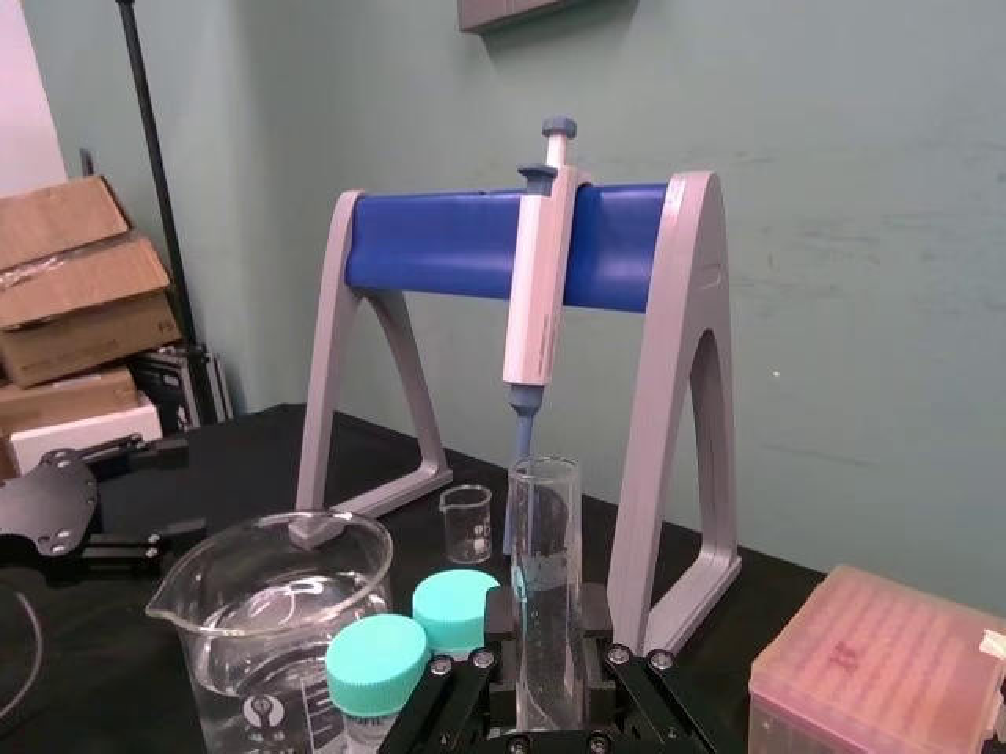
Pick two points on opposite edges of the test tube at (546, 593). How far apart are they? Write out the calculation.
True size: about 1.7 cm
Edges: (513, 595), (580, 592)
Size in pixels = sqrt((580 - 513)^2 + (595 - 592)^2) = 67 px
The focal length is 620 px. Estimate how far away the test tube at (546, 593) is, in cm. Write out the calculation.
Distance from the camera = focal length * true size / size in pixels = 620 * 1.7 / 67 = 15.7 cm
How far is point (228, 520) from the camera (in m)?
0.557
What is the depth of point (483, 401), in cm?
102.6
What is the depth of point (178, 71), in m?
1.465
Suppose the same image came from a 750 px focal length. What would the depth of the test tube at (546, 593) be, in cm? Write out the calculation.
Distance from the camera = focal length * true size / size in pixels = 750 * 1.7 / 67 = 19.0 cm
